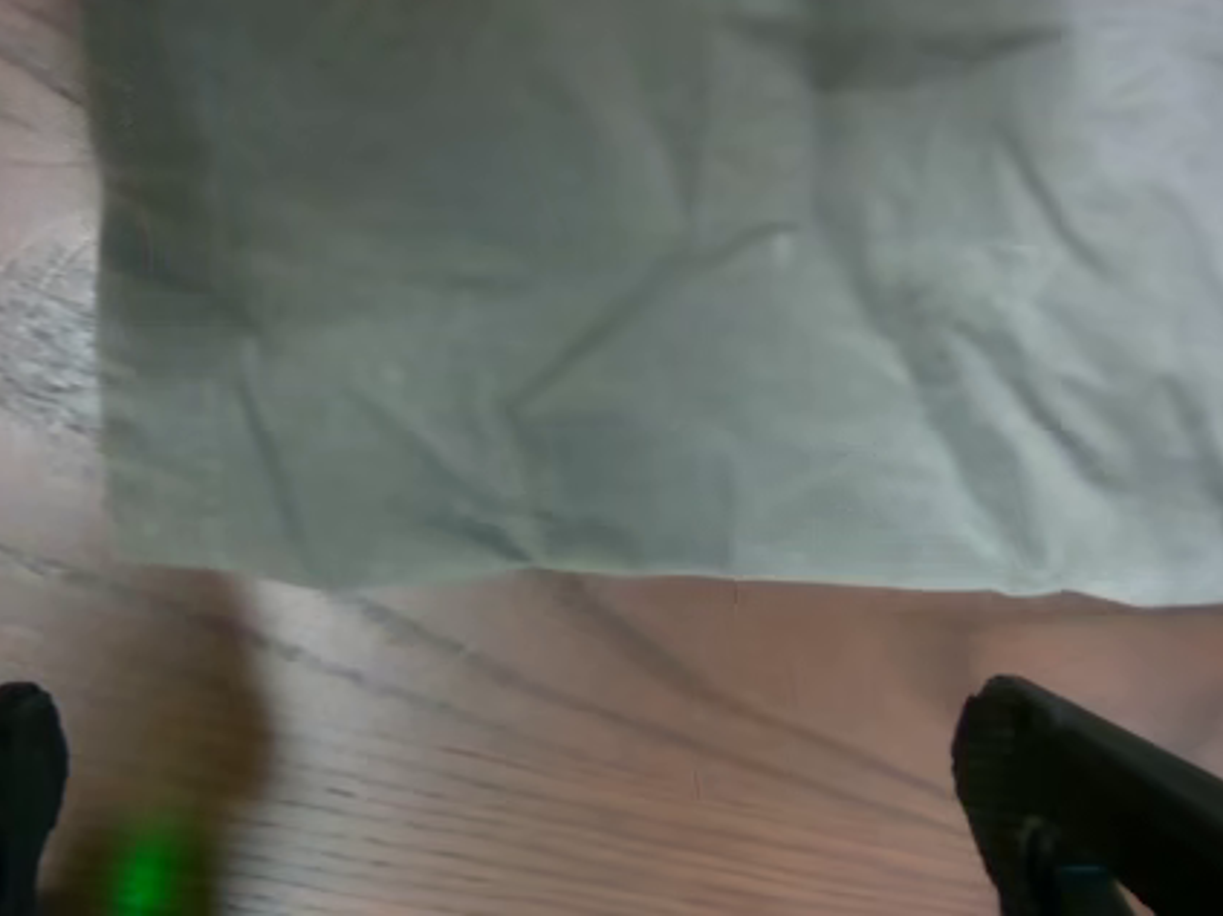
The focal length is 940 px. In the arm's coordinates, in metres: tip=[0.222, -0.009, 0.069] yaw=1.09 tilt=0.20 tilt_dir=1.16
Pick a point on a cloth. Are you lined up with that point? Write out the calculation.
Cloth: pixel (790, 226)
Spot straight below the gripper: (416, 389)
Error right in the picture ~ 0.068 m
Error up in the picture ~ 0.028 m
Picture right, in the arm's axes = (cos(yaw), sin(yaw)) = (cos(1.09), sin(1.09)) = (0.462, 0.887)
Picture up, in the arm's axes = (-sin(yaw), cos(yaw)) = (-0.887, 0.462)
Move = error right * picture right + error up * picture up = 0.068 * (0.462, 0.887) + 0.028 * (-0.887, 0.462) = (0.007, 0.073) m
New position = tip + move = (0.222, -0.009) + (0.007, 0.073) = (0.229, 0.064) m
Length of the move = sqrt(0.007**2 + 0.073**2) = 0.073 m
Lined up (within 0.02 m)? 0.073 >= 0.02, so no
